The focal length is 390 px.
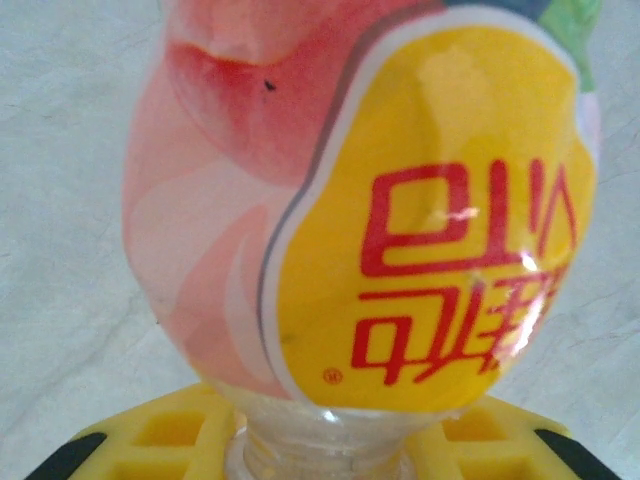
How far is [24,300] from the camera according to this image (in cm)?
20.7

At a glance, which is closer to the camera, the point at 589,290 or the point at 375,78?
the point at 375,78

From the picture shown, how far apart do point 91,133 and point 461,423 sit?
244 mm

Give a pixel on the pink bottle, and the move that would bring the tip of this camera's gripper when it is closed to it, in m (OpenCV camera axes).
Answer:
[300,200], offset (-0.003, -0.040, -0.042)

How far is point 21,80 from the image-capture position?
0.737ft

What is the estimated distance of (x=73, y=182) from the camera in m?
0.22

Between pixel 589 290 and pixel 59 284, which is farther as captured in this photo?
pixel 589 290

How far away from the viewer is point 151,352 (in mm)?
217

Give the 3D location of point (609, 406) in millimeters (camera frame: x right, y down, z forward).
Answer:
(212, 118, 279)

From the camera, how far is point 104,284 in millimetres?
217

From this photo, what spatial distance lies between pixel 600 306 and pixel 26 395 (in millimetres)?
376

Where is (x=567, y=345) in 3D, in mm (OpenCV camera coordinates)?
(182, 75, 279)

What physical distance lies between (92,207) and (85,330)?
0.07 meters

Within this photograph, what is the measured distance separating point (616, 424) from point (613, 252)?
0.413 feet

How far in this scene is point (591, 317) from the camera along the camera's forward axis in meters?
0.29

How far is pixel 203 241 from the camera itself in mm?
56

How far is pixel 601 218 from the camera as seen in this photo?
0.30 metres

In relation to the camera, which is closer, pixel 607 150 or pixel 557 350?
pixel 557 350
